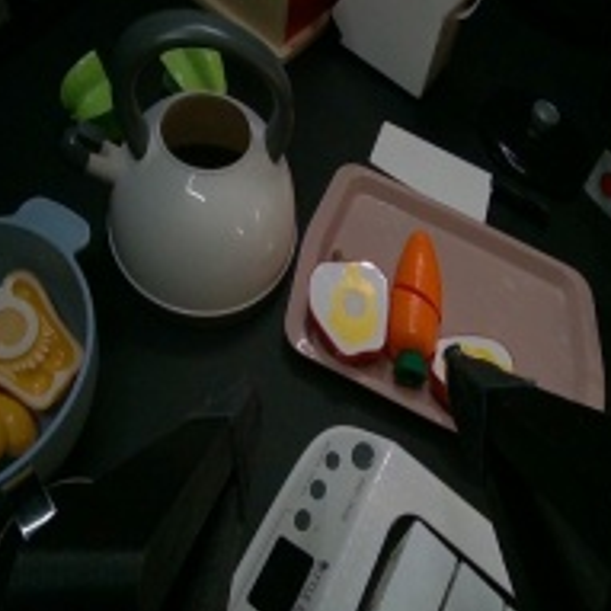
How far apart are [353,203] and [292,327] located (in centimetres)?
11.3

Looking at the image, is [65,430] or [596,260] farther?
[596,260]

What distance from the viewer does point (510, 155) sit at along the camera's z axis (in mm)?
440

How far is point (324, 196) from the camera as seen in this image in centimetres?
37.9

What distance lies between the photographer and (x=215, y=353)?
316 millimetres

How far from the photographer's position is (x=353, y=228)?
0.381 m

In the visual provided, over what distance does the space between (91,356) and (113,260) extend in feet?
0.323

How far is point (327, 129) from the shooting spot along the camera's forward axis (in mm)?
436

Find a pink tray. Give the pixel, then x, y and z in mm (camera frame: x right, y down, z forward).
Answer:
(545, 286), at (188, -11, 379)

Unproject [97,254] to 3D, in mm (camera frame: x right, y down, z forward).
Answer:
(-135, -25, 339)

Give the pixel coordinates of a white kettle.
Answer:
[193, 199]

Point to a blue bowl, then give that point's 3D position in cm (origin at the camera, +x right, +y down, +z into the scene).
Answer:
[81,327], at (-11.9, 0.9, 27.7)

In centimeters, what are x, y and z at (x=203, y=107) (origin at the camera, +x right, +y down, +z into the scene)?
(-6.4, -9.5, 32.5)

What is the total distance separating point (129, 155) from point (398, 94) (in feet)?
0.900

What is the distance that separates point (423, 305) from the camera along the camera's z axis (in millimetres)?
316

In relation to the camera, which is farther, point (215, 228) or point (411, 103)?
point (411, 103)

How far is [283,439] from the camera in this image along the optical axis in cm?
29.4

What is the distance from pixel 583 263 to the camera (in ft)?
1.325

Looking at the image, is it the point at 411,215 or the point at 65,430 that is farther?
the point at 411,215

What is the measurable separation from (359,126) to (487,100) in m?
0.138
